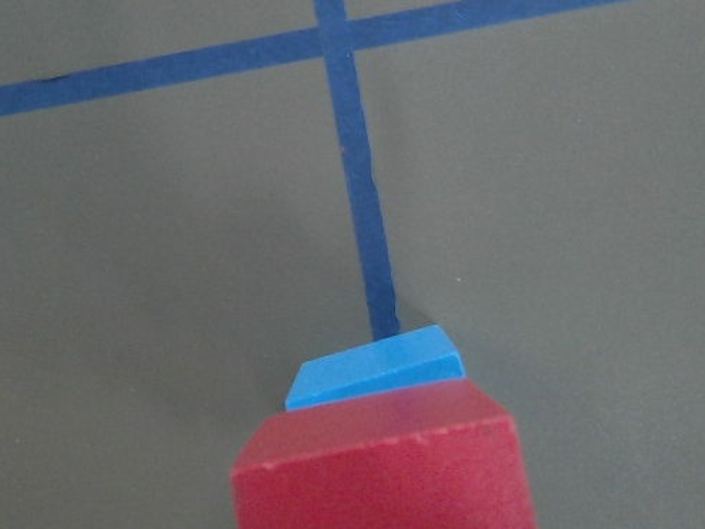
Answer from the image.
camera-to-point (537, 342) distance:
221mm
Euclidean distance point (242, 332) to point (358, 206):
57mm
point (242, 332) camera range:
222mm
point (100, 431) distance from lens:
225mm
